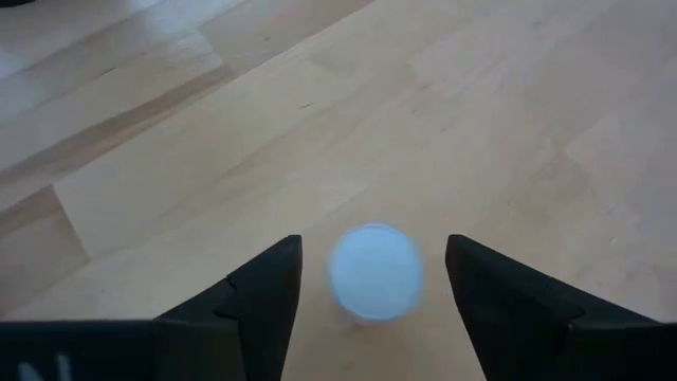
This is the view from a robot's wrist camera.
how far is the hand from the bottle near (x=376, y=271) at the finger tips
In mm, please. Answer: approx 15 mm
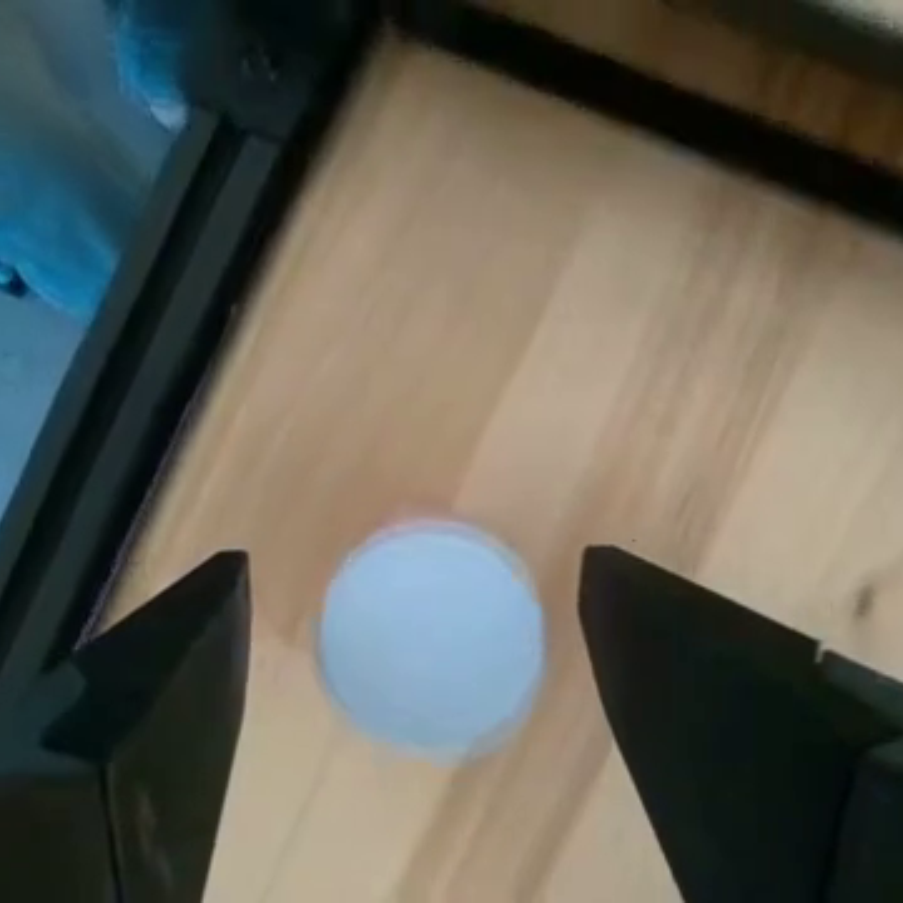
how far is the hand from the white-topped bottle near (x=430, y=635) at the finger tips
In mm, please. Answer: approx 17 mm
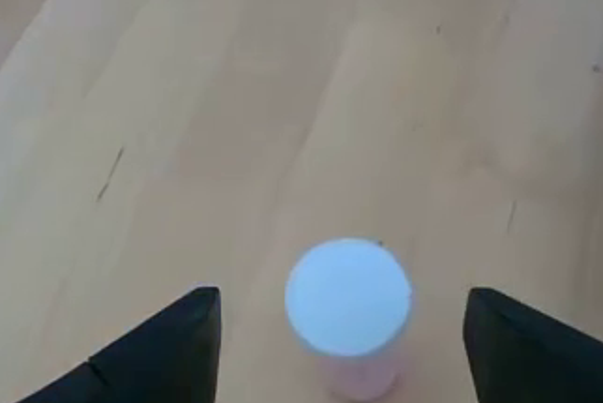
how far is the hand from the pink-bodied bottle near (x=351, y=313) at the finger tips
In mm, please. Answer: approx 18 mm
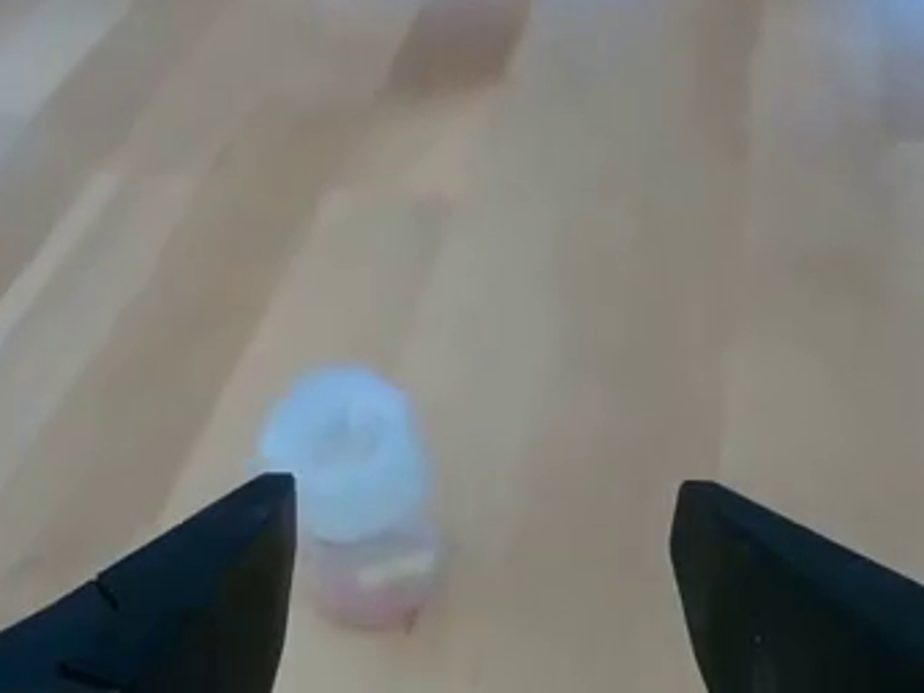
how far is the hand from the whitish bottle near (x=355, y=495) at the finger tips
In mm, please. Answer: approx 72 mm
